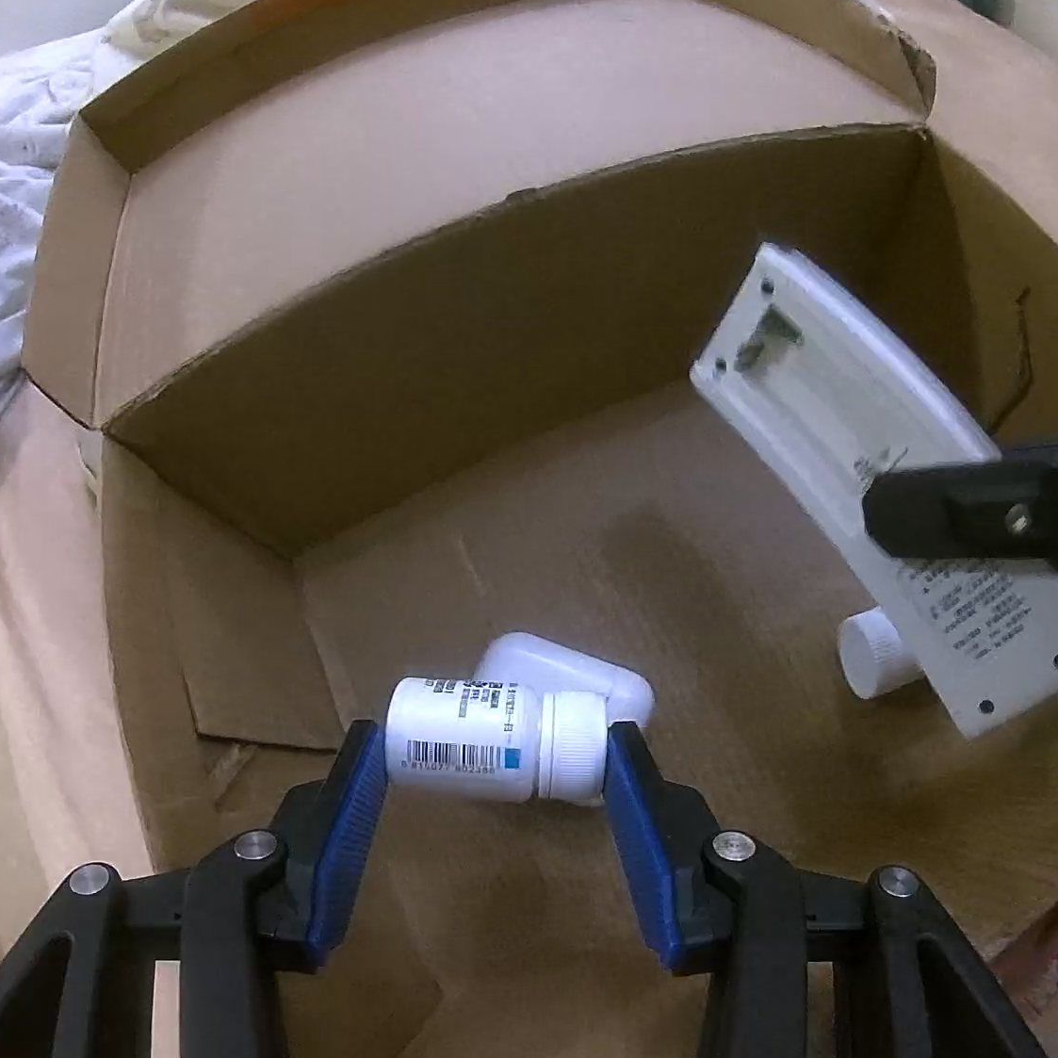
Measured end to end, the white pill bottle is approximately 0.044 m.
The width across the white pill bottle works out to 0.025 m.
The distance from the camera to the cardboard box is 0.119 m.
